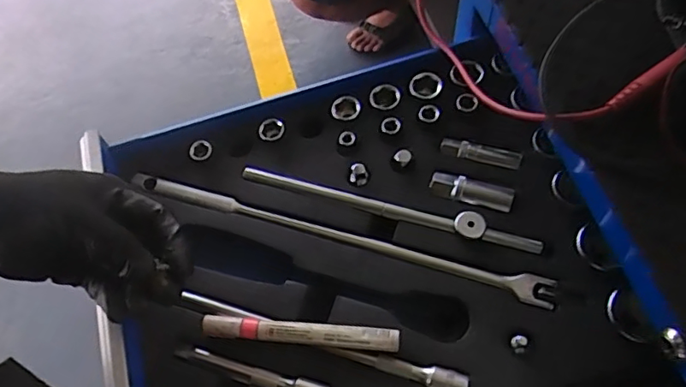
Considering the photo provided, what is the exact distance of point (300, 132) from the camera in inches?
19.20

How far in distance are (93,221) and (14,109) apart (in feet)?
5.38

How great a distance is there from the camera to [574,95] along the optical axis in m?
0.40

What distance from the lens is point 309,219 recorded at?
0.45 m

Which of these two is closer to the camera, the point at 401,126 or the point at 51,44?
the point at 401,126

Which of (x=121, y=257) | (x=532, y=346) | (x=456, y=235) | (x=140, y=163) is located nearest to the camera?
(x=121, y=257)

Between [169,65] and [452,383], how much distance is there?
4.918 ft

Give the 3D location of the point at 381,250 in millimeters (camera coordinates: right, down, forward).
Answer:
(30, 44, 435)

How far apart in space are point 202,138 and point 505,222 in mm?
258

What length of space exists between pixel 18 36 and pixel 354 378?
182.1 centimetres

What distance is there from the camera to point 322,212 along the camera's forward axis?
17.80 inches

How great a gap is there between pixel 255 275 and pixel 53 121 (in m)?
1.53

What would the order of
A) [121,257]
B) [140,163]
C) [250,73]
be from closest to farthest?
[121,257], [140,163], [250,73]

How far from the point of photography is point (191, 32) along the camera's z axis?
5.463ft

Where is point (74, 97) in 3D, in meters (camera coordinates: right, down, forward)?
(-0.808, -0.289, 1.676)

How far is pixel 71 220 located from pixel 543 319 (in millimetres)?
325

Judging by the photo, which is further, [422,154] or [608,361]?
[422,154]

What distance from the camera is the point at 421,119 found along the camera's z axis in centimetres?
47.2

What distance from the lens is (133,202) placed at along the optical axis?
1.270 feet

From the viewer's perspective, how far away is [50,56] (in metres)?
1.74

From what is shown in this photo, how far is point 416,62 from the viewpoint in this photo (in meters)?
0.48

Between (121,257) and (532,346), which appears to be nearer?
(121,257)

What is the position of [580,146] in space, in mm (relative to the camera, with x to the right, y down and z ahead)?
(152, -30, 366)
